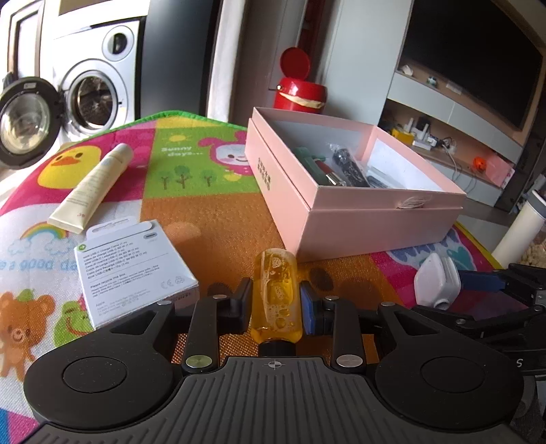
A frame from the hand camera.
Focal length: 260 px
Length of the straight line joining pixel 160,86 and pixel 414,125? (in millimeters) 1929
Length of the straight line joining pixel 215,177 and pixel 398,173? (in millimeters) 245
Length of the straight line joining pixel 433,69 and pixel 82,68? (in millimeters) 2212
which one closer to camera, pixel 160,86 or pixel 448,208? pixel 448,208
